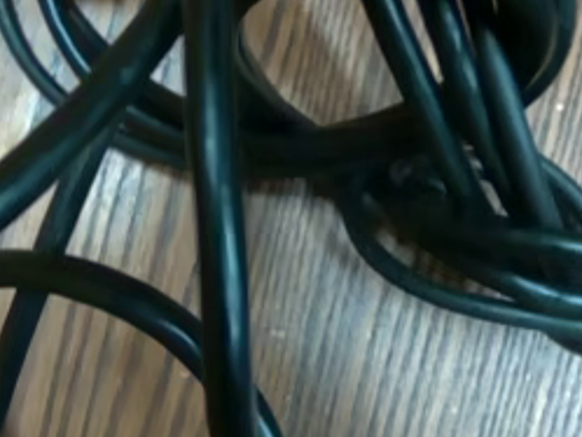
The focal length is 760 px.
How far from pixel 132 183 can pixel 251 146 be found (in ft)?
0.109

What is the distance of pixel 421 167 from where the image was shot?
0.455 feet

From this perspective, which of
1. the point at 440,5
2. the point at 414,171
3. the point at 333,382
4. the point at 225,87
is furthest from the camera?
the point at 333,382

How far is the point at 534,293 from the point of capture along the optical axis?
116 mm

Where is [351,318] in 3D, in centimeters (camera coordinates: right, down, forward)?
(1.3, 2.2, 16.4)

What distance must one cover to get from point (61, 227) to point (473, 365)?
93 mm

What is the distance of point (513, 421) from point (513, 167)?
83mm

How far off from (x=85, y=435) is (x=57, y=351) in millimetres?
19

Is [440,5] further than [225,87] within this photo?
Yes

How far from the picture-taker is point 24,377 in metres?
0.156

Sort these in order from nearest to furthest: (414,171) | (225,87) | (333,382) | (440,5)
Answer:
(225,87) < (440,5) < (414,171) < (333,382)

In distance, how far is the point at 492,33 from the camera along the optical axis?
100 millimetres

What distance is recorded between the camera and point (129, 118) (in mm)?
155

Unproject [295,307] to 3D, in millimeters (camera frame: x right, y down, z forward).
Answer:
(1, 19, 163)

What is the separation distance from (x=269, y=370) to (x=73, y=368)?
4.2 centimetres

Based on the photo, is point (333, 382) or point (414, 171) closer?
point (414, 171)

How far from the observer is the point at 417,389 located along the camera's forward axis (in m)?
0.166

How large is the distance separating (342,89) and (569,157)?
53mm

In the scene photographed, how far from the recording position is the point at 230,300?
7.7 centimetres

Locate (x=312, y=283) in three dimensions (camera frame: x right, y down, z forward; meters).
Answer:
(0.005, 0.014, 0.164)

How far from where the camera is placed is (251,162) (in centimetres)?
14.2

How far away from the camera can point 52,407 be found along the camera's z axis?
15.7cm

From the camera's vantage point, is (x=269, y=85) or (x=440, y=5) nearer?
(x=440, y=5)
